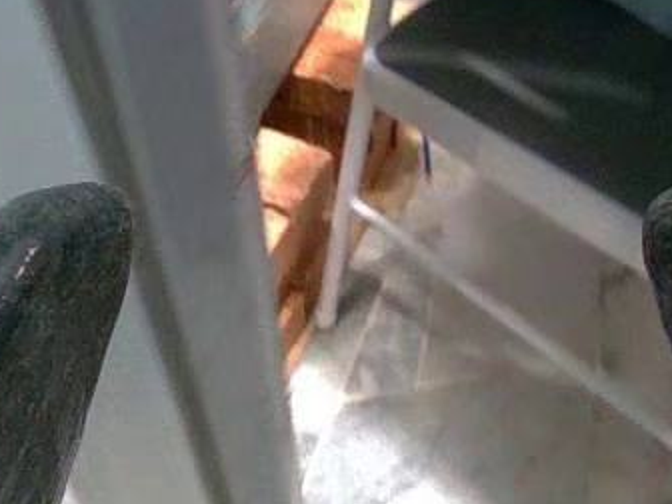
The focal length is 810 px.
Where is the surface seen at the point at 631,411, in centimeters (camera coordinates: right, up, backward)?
(25.1, -13.4, -71.4)

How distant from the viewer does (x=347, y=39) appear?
38.72 inches

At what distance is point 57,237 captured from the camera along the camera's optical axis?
8.0cm

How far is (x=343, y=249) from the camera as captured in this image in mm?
877

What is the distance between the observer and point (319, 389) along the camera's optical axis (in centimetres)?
93.0

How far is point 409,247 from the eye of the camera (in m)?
0.806

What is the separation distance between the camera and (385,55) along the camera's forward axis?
0.655 m

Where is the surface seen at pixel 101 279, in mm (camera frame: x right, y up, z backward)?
(-27, -3, -92)

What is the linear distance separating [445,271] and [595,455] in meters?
0.269

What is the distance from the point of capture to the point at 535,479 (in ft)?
2.842

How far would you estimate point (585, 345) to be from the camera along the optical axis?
0.959 metres

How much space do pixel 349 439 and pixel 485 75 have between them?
0.443 m

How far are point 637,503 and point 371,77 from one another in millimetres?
515

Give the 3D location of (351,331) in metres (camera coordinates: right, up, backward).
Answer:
(0.016, -0.091, -0.976)

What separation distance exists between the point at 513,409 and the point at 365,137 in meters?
0.352

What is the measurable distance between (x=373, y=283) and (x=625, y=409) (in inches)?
14.76

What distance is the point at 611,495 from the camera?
857mm
